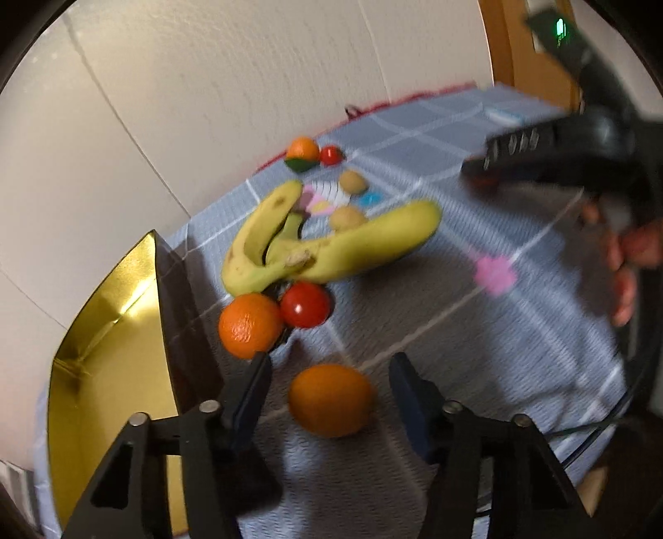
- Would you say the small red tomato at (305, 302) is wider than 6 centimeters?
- Nope.
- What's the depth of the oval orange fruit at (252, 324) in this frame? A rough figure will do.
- Approximately 13 centimeters.
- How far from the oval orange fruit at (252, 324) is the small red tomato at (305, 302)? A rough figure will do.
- 3 centimeters
